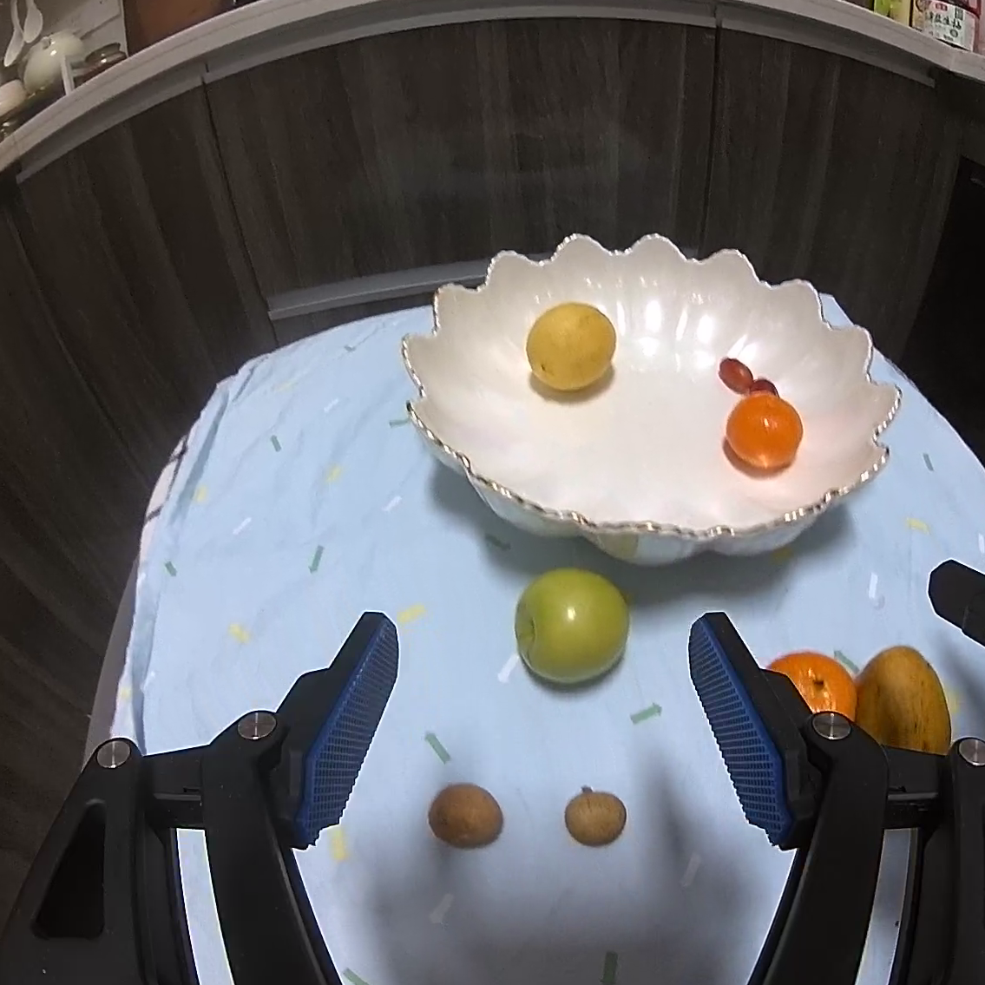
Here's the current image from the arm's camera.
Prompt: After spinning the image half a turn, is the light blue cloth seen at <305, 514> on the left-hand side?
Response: no

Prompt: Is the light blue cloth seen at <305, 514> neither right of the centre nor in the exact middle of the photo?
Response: yes

